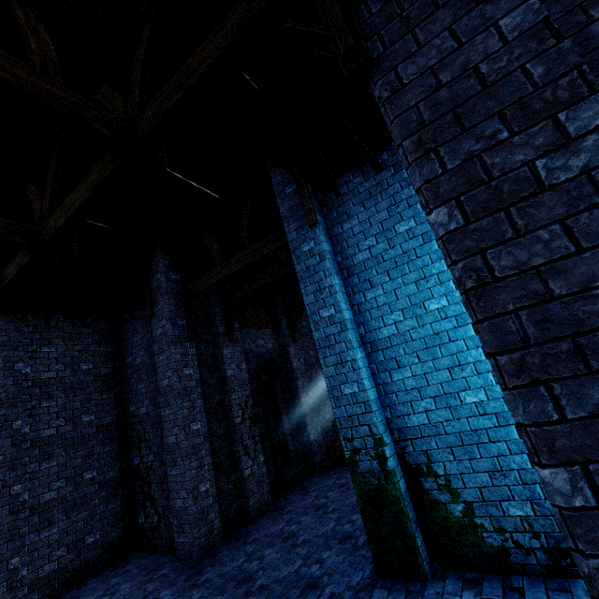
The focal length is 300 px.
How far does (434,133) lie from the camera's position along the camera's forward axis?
201 centimetres

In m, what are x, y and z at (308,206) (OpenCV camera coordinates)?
(0.19, -1.96, 6.31)

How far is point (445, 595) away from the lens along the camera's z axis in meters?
4.15

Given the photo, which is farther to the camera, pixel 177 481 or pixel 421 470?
pixel 177 481

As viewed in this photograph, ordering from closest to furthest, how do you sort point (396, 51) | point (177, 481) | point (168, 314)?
point (396, 51), point (177, 481), point (168, 314)

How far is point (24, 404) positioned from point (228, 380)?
5.28 meters

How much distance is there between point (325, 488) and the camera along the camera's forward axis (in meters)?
9.73

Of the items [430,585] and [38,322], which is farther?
[38,322]

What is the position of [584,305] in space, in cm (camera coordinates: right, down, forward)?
(144, 3, 151)

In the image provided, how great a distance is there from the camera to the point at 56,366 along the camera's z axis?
346 inches

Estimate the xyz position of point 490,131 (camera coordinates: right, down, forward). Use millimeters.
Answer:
(1170, -1027, 1830)

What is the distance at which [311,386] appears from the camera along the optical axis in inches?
553

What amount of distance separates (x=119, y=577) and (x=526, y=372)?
1010cm

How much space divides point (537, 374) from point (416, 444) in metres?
4.06

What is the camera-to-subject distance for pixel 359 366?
540 centimetres

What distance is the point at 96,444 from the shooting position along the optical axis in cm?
890

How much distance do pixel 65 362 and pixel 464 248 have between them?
11.0 metres

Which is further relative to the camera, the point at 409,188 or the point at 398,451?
the point at 409,188

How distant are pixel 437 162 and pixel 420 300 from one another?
3613 mm

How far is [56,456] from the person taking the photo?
26.5ft

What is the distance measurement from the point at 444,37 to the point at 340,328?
434 centimetres

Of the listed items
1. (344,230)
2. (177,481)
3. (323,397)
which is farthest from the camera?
(323,397)

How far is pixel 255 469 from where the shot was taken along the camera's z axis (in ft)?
30.3
